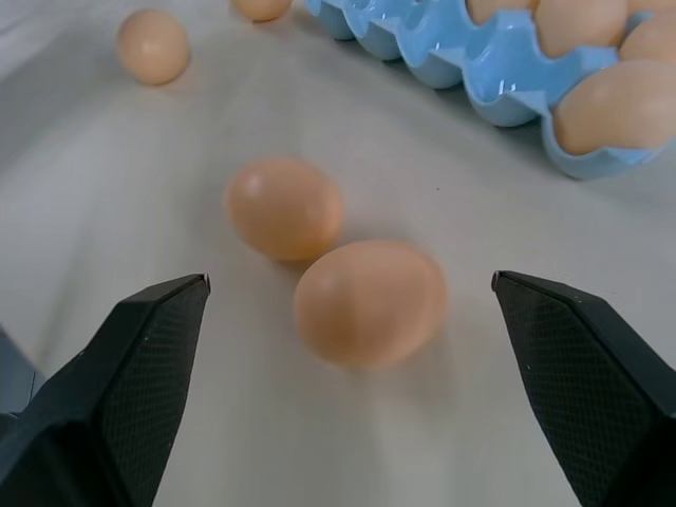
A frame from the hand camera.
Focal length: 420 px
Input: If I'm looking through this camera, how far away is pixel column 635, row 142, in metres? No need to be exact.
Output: 0.16 m
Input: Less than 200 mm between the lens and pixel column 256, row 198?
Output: Yep
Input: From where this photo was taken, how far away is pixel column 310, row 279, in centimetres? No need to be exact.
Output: 13 cm
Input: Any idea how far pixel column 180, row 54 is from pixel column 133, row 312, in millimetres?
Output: 247 mm
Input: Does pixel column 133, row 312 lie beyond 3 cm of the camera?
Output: Yep
